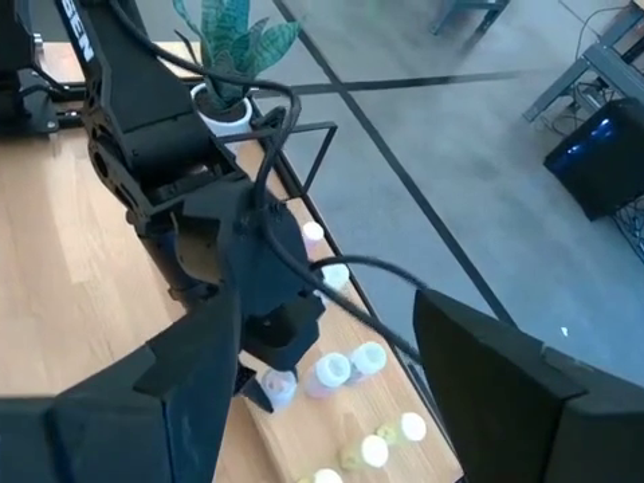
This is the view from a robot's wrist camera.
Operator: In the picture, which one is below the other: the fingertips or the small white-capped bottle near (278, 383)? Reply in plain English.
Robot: In the picture, the small white-capped bottle near (278, 383) is below the fingertips.
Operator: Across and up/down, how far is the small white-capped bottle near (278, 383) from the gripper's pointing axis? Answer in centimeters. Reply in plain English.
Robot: Aligning the claw with the small white-capped bottle near (278, 383) in the gripper's own frame takes 1.1 cm to the left and 20.9 cm down.
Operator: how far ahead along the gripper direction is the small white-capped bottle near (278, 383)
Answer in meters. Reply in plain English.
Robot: The axial distance from the jaws to the small white-capped bottle near (278, 383) is 0.229 m.
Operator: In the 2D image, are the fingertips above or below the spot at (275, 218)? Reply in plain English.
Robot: In the 2D image, the fingertips are below the spot at (275, 218).
